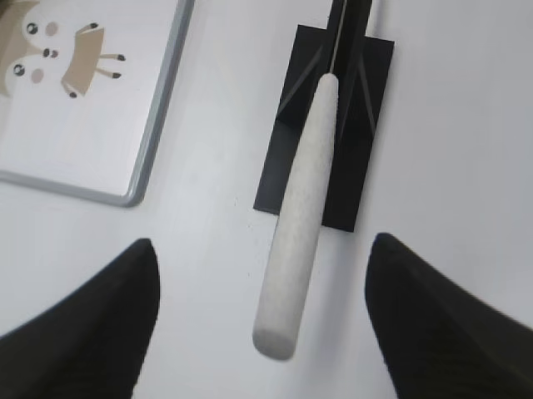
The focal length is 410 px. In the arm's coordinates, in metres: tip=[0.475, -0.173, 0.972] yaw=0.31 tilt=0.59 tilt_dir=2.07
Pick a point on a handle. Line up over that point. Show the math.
Handle: pixel (286, 284)
Going straight down, the gripper lands at: (276, 263)
Gap right in the picture: about 0.005 m
Gap up in the picture: about -0.009 m
Picture right, in the arm's axes = (cos(yaw), sin(yaw)) = (cos(0.31), sin(0.31)) = (0.952, 0.305)
Picture up, in the arm's axes = (-sin(yaw), cos(yaw)) = (-0.305, 0.952)
Move = gap right * picture right + gap up * picture up = 0.005 * (0.952, 0.305) + (-0.009) * (-0.305, 0.952) = (0.008, -0.007) m
Goal = tip + move = (0.475, -0.173) + (0.008, -0.007) = (0.483, -0.180) m
Length of the move = sqrt(0.008^2 + (-0.007)^2) = 0.011 m
Lined up before the move (within 0.02 m)? 0.011 < 0.02, so yes
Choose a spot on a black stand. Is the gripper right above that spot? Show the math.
Black stand: pixel (354, 140)
Going straight down, the gripper lands at: (276, 263)
Gap right in the picture: about 0.051 m
Gap up in the picture: about 0.086 m
Picture right, in the arm's axes = (cos(yaw), sin(yaw)) = (cos(0.31), sin(0.31)) = (0.952, 0.305)
Picture up, in the arm's axes = (-sin(yaw), cos(yaw)) = (-0.305, 0.952)
Move = gap right * picture right + gap up * picture up = 0.051 * (0.952, 0.305) + 0.086 * (-0.305, 0.952) = (0.022, 0.097) m
Goal = tip + move = (0.475, -0.173) + (0.022, 0.097) = (0.497, -0.076) m
Length of the move = sqrt(0.022^2 + 0.097^2) = 0.099 m
Lined up (within 0.02 m)? 0.099 >= 0.02, so no
